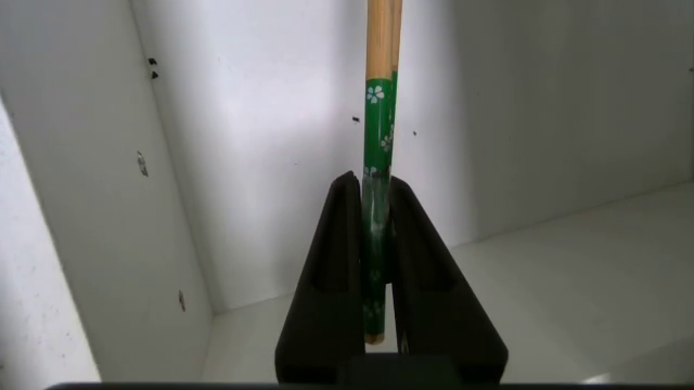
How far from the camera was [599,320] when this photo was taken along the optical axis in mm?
146

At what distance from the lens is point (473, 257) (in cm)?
22.2

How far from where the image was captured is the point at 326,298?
8.0 centimetres

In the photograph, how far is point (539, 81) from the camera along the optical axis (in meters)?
0.221

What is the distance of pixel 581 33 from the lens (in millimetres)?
220

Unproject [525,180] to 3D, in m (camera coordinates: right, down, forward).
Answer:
(0.120, -0.009, 0.235)

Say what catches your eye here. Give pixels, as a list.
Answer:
- chopsticks (382, 65)

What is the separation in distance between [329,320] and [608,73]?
0.838ft

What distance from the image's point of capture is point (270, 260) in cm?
22.3

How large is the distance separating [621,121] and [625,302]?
0.142 m

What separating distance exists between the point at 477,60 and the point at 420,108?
0.146ft

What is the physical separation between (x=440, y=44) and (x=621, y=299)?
0.161 metres

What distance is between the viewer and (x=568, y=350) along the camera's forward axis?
0.443ft

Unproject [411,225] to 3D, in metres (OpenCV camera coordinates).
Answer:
(0.019, 0.009, 0.101)

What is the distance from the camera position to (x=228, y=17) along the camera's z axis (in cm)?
19.1
